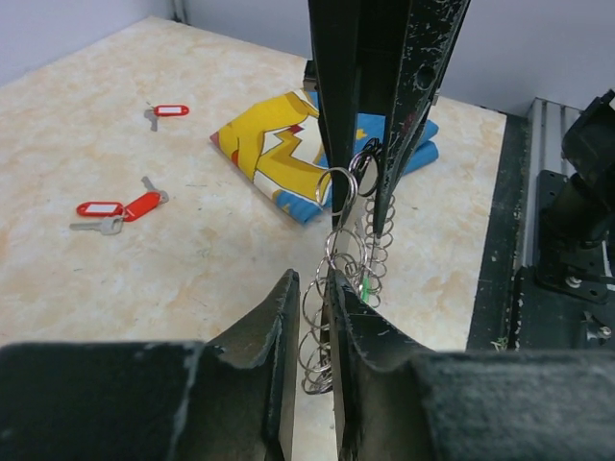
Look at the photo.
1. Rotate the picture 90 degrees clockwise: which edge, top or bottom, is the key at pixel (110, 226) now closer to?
top
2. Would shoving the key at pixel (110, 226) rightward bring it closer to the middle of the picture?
yes
